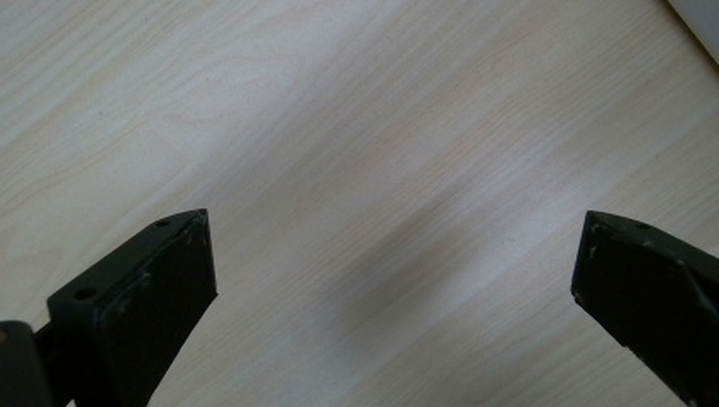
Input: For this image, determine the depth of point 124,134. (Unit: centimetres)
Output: about 16.7 centimetres
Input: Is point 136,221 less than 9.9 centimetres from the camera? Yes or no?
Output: no
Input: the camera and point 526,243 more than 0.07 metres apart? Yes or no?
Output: yes
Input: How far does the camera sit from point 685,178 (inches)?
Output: about 6.1 inches
